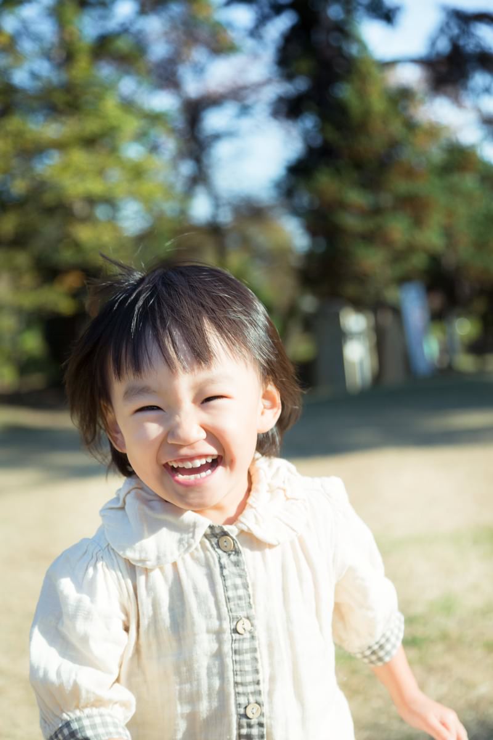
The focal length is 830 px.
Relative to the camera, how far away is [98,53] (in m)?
12.9

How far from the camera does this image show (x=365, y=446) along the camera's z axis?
644 centimetres

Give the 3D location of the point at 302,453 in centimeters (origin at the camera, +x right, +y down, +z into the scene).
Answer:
(42, 62, 622)

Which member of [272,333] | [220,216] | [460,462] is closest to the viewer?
[272,333]

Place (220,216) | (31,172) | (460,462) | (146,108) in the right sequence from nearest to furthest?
(460,462) → (31,172) → (146,108) → (220,216)

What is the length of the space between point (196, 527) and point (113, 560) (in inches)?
5.3

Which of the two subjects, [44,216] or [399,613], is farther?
[44,216]

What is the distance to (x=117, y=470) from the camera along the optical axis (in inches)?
61.2

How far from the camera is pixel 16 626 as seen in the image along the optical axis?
2.74 metres

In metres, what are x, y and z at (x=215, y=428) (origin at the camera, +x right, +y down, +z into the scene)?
(-0.05, 0.09, 1.26)

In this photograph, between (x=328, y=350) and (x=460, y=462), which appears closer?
(x=460, y=462)

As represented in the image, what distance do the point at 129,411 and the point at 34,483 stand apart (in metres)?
4.82

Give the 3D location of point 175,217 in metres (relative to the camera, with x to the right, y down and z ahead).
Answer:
(-1.23, -2.64, 14.49)

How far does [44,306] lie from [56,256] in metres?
0.80

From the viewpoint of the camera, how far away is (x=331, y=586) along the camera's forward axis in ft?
4.52

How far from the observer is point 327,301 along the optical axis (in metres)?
14.6

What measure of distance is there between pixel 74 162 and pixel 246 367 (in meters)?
10.2

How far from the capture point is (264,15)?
1334 centimetres

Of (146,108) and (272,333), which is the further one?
(146,108)

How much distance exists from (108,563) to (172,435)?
22 cm

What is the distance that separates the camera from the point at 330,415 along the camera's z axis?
866 centimetres

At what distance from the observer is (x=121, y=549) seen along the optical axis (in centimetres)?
125

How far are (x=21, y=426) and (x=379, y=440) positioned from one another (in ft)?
18.3
